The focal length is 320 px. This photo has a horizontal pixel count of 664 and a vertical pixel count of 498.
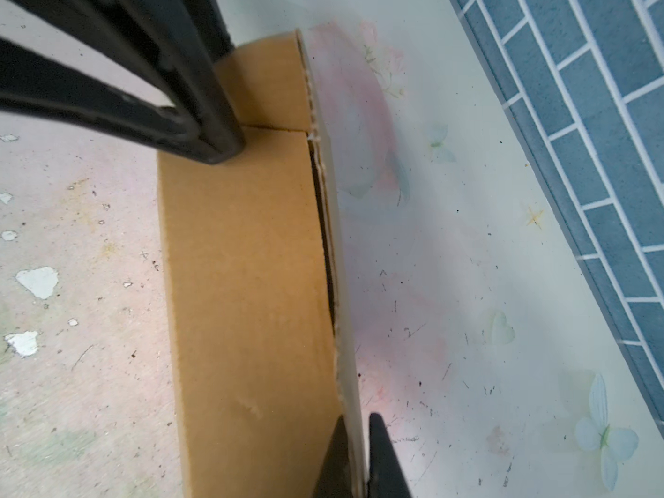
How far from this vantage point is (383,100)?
320 mm

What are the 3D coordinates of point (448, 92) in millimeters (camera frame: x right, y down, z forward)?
(132, -165, 349)

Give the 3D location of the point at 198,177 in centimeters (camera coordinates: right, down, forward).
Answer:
(-4.2, -2.1, 10.6)

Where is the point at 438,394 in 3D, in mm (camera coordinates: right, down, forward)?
(101, 128, 291)

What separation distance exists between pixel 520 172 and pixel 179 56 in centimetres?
40.1

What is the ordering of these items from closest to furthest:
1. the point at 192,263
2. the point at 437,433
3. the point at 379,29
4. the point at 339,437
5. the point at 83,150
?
1. the point at 339,437
2. the point at 192,263
3. the point at 83,150
4. the point at 437,433
5. the point at 379,29

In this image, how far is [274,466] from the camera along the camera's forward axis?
0.093 metres

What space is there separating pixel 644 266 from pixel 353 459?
1.481 ft

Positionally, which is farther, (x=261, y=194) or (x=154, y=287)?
(x=154, y=287)

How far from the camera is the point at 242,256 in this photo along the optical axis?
0.101m

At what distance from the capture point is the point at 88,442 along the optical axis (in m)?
0.210

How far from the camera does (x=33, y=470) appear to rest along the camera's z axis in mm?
201

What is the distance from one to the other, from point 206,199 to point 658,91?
15.96 inches

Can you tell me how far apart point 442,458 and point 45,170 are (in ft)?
1.226

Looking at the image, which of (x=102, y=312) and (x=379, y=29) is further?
(x=379, y=29)

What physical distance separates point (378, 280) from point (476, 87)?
254 mm

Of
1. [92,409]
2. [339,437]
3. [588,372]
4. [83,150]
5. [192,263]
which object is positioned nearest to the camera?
[339,437]

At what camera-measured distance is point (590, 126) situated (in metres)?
0.333

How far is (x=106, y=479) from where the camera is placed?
21.0 centimetres

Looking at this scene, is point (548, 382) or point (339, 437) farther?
point (548, 382)

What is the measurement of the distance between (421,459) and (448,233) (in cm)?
19.9

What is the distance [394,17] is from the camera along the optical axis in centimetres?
34.1

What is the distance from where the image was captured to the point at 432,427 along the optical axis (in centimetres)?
28.3
